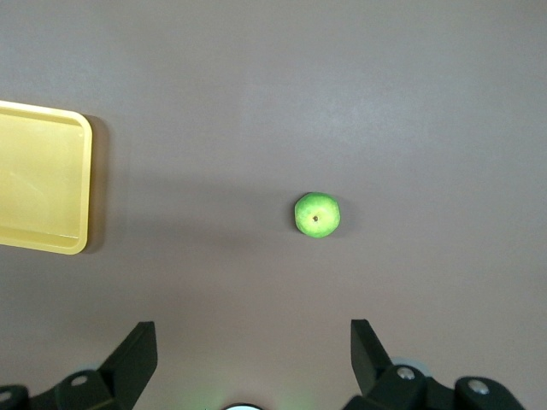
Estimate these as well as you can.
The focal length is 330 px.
Find the gripper displacement, left-right and up-down in the camera view, that aligns it with the apple. Reply in plain English. -> Needs 8.5 centimeters right and 0.2 centimeters up to point at the apple.
Depth of the apple from the viewer? Answer in a sentence. -> It's 54.8 centimeters away.
